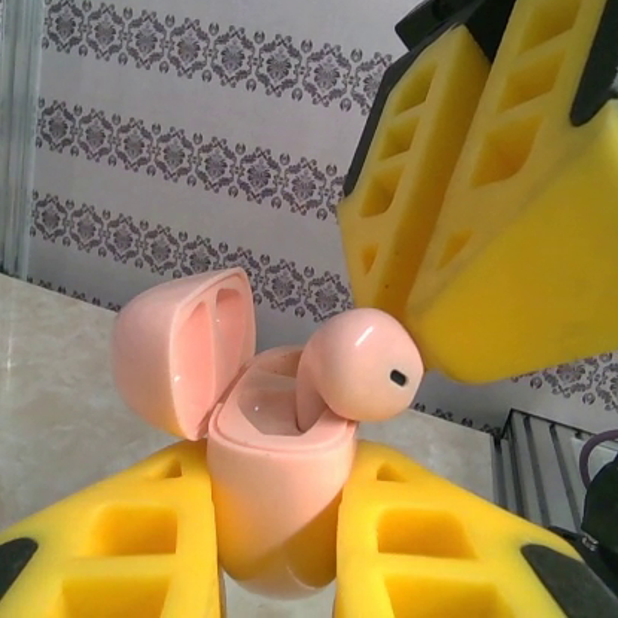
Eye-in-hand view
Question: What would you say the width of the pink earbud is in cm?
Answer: 1.8 centimeters

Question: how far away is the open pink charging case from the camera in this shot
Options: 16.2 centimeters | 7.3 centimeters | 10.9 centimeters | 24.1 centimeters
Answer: 7.3 centimeters

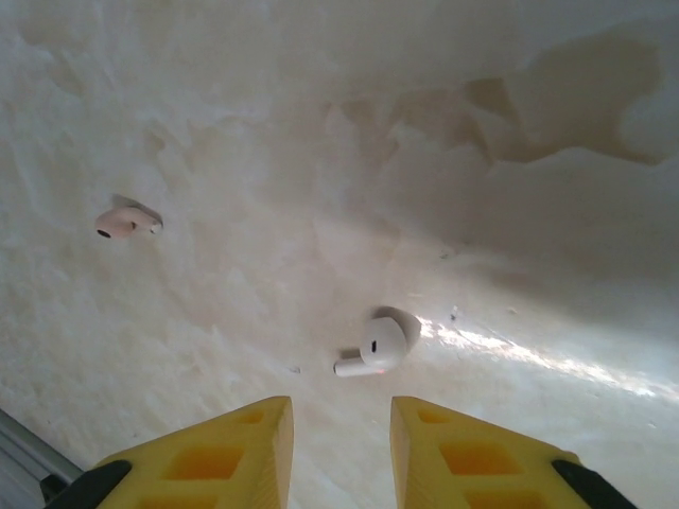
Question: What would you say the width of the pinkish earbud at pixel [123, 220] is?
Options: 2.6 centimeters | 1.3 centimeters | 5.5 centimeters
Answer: 1.3 centimeters

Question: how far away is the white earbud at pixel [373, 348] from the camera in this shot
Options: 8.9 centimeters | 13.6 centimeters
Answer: 13.6 centimeters

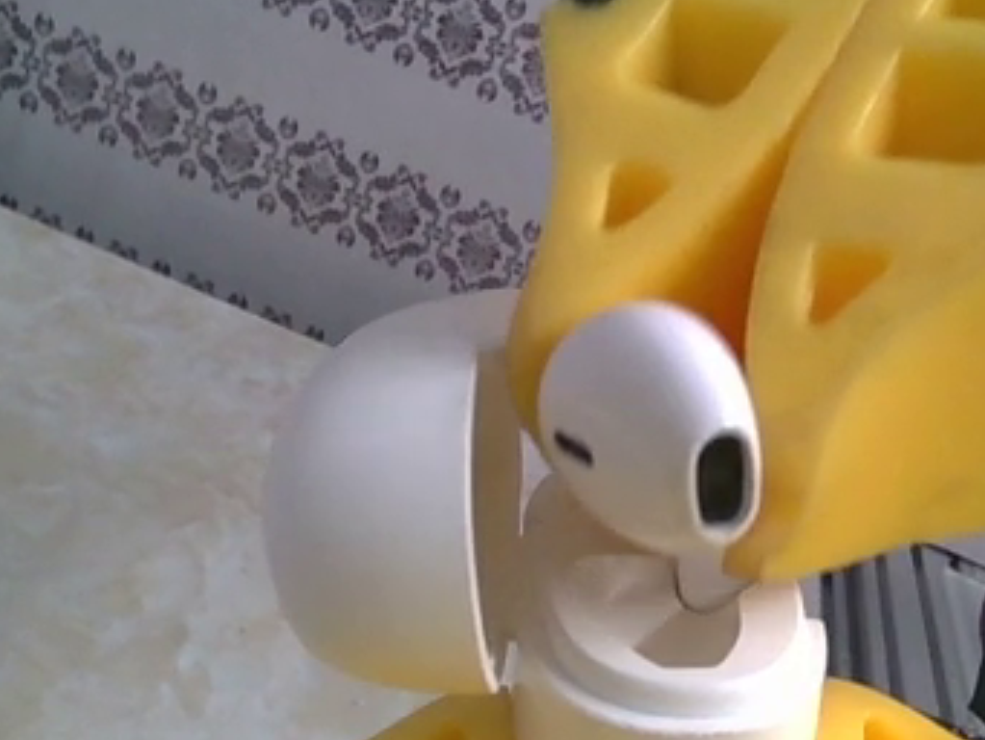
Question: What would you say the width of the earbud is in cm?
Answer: 1.4 centimeters

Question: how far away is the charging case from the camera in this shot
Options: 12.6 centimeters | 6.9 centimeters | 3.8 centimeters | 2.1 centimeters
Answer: 6.9 centimeters

